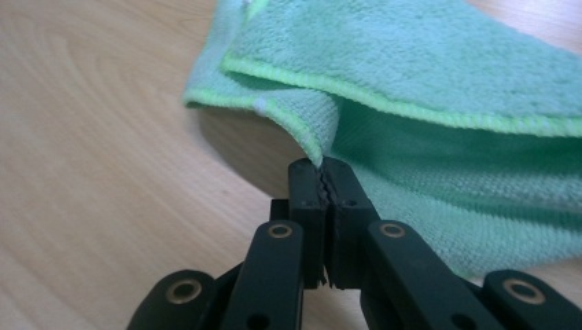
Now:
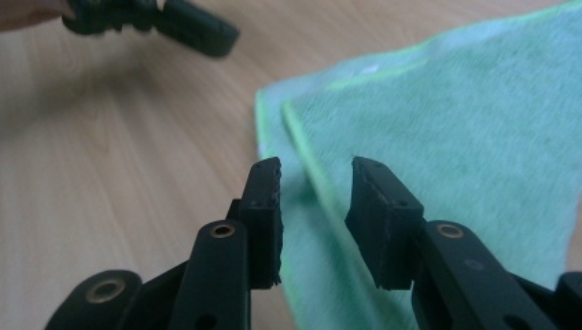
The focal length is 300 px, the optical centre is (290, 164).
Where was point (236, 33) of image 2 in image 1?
moved
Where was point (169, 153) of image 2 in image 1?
out of view
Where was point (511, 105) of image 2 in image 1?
[114, 89]
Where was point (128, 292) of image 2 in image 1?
on the gripper
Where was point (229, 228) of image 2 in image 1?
on the gripper
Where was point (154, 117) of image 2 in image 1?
out of view
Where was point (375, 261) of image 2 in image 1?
on the gripper
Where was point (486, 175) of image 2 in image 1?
[68, 172]
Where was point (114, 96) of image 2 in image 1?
out of view
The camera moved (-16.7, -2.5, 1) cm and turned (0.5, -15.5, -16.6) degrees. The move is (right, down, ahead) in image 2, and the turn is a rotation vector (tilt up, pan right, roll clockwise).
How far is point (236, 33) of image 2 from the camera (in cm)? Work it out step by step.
Same point in image 1: it moved, so can't triangulate
Depth ≈ 16.0 cm
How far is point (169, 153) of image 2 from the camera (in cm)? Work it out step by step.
Same point in image 1: out of view, so can't triangulate
Depth ≈ 20.5 cm
